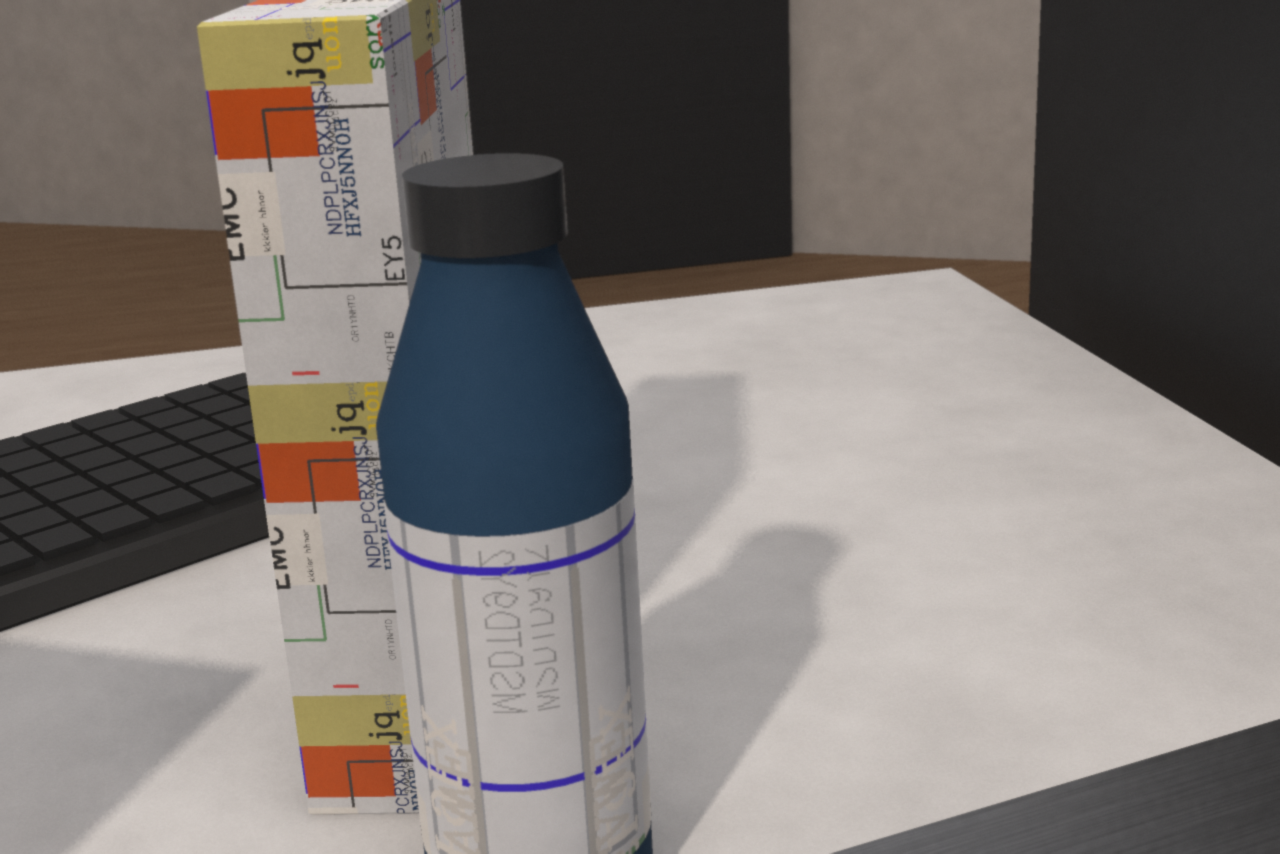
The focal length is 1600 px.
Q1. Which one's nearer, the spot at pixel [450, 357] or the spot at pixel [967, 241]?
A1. The spot at pixel [450, 357].

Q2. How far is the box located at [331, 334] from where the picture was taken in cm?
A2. 33.7 centimetres.

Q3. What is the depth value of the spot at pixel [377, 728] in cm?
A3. 37.1 centimetres.

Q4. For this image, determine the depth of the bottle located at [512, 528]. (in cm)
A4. 29.7 centimetres.

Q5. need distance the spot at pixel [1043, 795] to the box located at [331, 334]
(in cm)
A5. 18.5 centimetres.

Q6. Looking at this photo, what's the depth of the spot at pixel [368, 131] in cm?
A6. 32.2 centimetres.

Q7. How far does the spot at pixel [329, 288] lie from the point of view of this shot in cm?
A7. 33.4 centimetres.

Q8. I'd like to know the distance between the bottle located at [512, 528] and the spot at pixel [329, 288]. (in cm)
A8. 7.3 centimetres.

